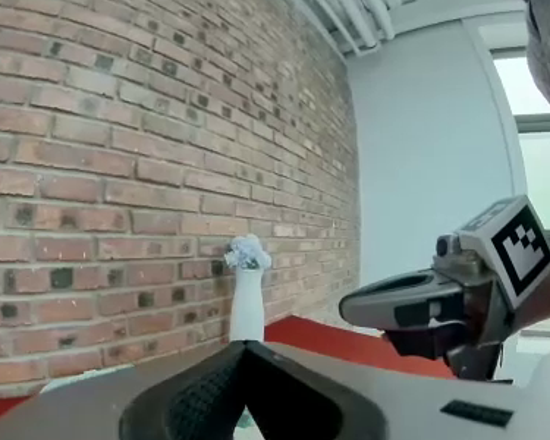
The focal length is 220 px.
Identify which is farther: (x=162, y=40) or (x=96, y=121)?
(x=162, y=40)

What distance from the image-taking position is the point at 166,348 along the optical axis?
442 millimetres

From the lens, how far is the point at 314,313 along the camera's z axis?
103.1cm

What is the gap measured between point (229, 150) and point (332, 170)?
2.489ft

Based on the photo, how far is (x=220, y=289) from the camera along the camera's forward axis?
59.0cm

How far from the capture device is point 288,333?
0.681 metres

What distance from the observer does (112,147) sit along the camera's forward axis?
0.375m

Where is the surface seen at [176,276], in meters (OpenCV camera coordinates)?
(-0.233, 0.135, 0.484)

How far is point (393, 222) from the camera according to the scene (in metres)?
1.529

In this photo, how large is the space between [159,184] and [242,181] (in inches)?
10.77

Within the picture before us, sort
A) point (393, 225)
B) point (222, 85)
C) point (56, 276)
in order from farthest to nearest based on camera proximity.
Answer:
point (393, 225), point (222, 85), point (56, 276)

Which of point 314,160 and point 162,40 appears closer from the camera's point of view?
point 162,40

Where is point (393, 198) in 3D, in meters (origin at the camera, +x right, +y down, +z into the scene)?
(0.855, -0.158, 1.540)

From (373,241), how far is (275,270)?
3.572 feet

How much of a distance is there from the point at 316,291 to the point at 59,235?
39.86 inches

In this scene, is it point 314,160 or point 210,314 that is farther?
point 314,160

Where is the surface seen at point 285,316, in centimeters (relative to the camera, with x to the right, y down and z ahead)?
(4.8, 38.1, 83.7)

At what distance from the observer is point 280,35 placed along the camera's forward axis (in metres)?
0.927

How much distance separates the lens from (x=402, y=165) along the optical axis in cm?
151.3

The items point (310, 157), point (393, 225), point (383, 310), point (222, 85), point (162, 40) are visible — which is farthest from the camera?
point (393, 225)

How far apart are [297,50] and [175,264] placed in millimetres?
1209

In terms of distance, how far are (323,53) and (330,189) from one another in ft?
3.218

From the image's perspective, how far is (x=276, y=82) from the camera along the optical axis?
0.857 meters
